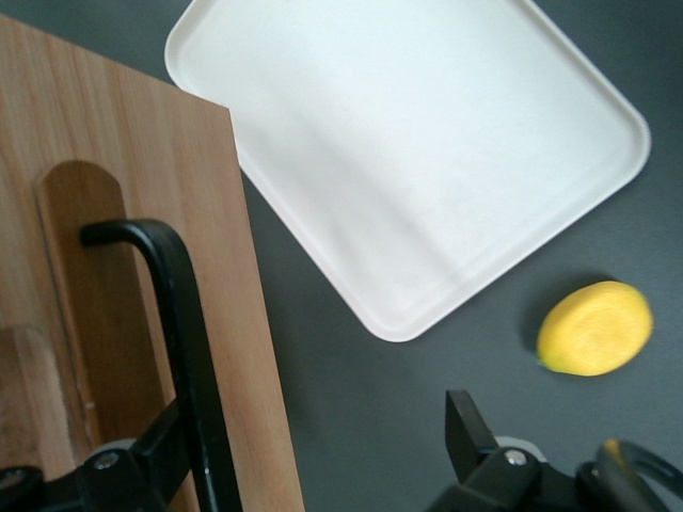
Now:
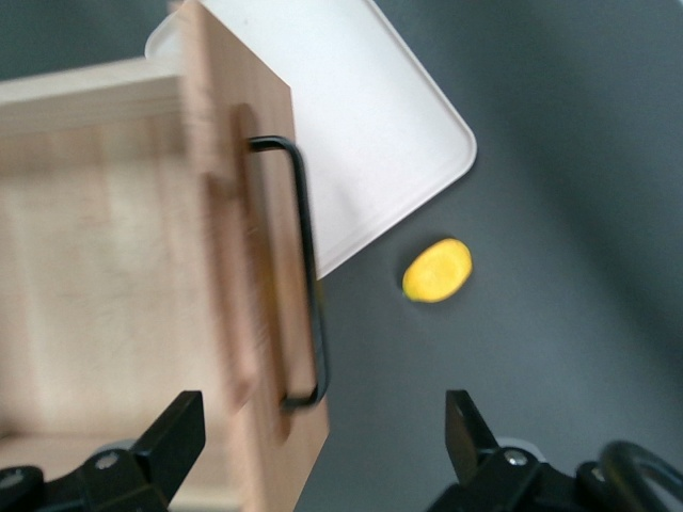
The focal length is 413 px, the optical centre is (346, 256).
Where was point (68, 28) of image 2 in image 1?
[75, 34]
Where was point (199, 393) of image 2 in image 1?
on the gripper
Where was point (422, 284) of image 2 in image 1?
[572, 350]
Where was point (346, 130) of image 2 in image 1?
[439, 130]
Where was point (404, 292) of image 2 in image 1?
[541, 359]
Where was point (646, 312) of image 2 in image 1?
out of view
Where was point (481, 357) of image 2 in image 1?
[668, 457]
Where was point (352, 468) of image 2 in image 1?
out of view
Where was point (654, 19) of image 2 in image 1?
out of view
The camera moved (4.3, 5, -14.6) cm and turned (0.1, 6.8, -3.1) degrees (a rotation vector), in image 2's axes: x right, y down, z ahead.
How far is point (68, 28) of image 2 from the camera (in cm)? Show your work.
Same point in image 1: (75, 34)
Lens distortion: small
Without the rotation = (75, 34) rotated by (-0.1, -6.8, 3.1) degrees = (13, -2)
Shift in x = 13 - 68 = -55 px
Pixels from centre = 13 - 346 = -333 px
Depth = (focal length * move right - pixels from centre * move ahead) / shift = (413 * 4.3 - (-333) * (-14.6)) / (-55) = (1775.9 - 4861.8) / (-55) = -3085.9 / (-55) = 56.1 cm
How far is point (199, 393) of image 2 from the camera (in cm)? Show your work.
Same point in image 1: it moves with the camera, so can't triangulate
Depth by eye: about 13.7 cm
